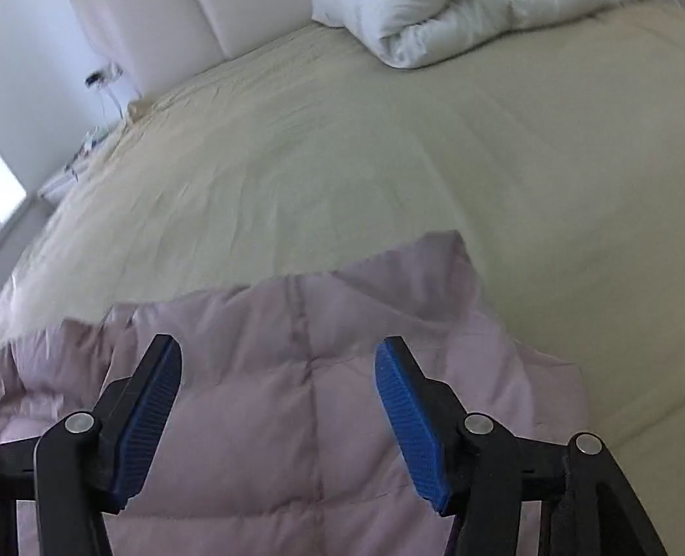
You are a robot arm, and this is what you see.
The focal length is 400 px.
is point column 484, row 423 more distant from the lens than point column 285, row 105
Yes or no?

No

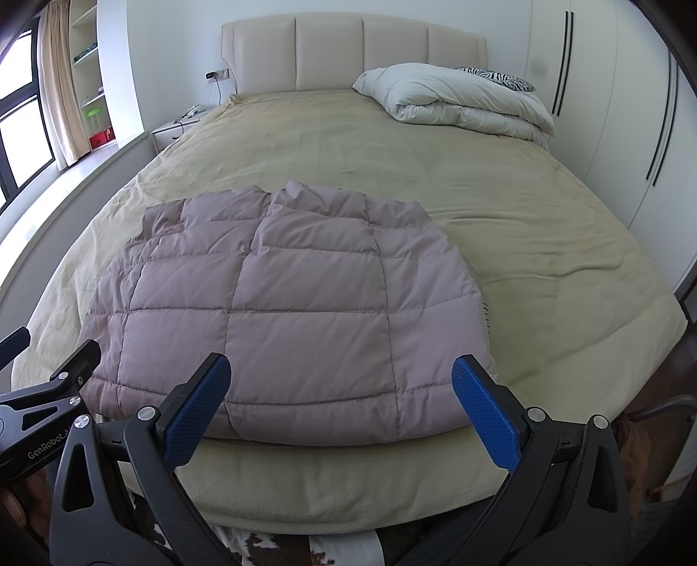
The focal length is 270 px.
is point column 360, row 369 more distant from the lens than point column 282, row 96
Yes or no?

No

